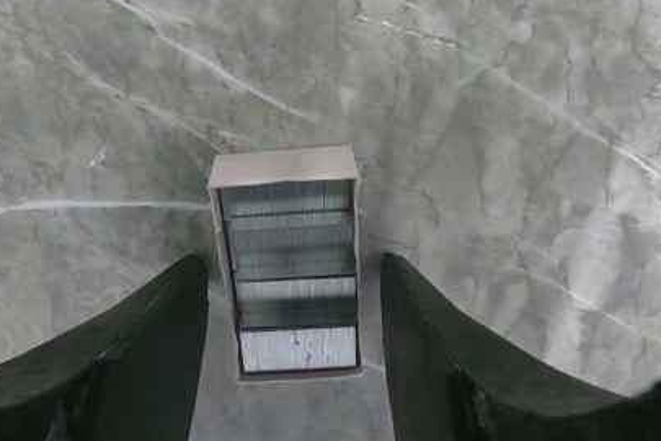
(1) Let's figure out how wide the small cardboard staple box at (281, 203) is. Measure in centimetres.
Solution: 2.9 cm.
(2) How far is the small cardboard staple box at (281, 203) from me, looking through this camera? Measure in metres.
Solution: 0.129 m.
